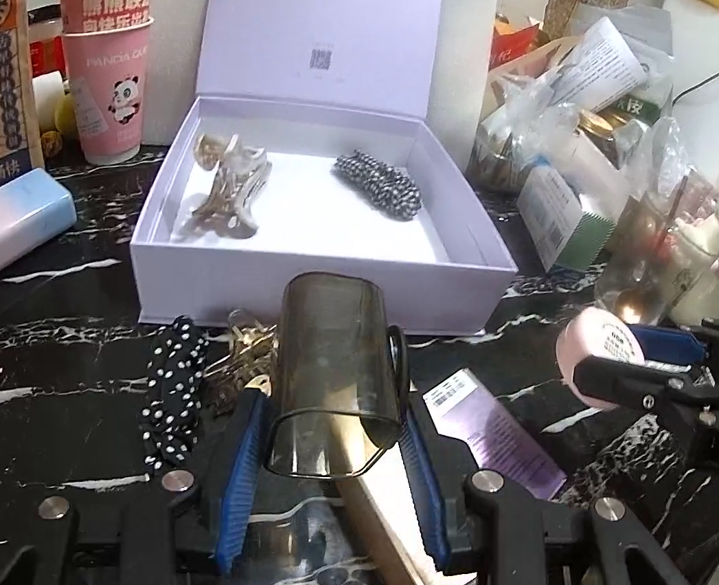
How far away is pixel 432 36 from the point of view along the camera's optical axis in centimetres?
36.0

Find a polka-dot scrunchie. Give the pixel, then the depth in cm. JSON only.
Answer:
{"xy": [172, 391], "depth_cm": 17.8}

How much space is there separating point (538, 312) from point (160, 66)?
403mm

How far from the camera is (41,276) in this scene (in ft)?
0.747

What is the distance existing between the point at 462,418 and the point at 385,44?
33.7 centimetres

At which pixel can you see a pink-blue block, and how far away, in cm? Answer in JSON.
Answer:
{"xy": [1, 233], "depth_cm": 20.6}

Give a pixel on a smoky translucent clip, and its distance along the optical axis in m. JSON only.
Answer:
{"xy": [334, 370], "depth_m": 0.091}

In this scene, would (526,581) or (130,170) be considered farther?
(130,170)

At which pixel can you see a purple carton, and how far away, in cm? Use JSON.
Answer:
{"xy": [495, 432], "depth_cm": 21.1}

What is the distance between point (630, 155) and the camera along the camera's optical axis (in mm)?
378

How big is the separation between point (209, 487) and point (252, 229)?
0.243 metres

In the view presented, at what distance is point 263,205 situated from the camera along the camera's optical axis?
1.079 feet

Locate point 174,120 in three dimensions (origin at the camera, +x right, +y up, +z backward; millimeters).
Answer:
(-179, 170, -361)

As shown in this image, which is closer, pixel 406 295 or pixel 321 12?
pixel 406 295

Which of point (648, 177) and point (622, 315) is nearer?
point (622, 315)

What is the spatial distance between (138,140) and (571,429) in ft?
1.428

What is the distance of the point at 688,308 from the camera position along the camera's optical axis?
332 millimetres

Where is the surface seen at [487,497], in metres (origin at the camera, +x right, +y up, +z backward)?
(0.026, -0.039, -0.072)

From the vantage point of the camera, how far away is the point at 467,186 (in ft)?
1.026

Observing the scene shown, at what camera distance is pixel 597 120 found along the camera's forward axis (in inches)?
17.39

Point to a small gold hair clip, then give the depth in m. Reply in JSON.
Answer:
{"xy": [248, 350], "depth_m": 0.194}

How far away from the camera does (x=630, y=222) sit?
1.217 ft
